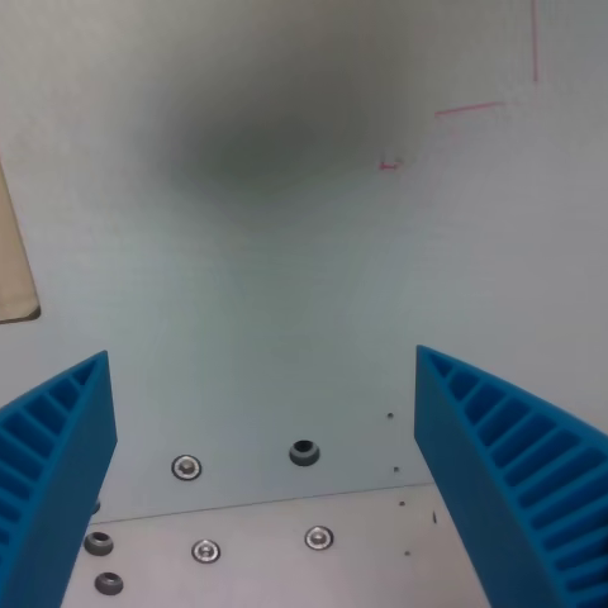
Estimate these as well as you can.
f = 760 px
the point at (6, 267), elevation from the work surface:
0 millimeters
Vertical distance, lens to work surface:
392 millimeters
